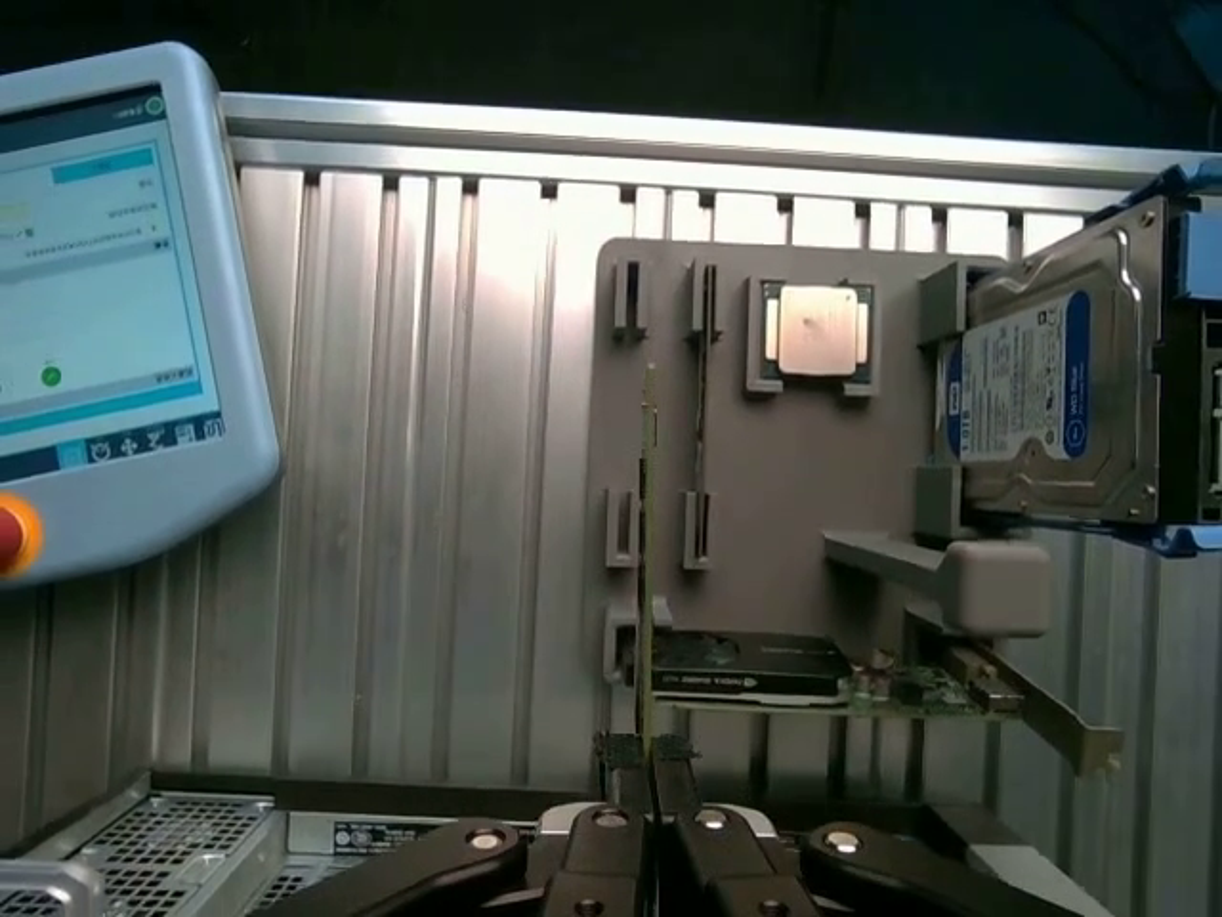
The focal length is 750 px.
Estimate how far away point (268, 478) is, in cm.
33.3
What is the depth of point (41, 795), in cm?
36.1
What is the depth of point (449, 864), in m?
0.092
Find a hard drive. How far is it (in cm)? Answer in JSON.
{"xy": [1079, 409], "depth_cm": 26.3}
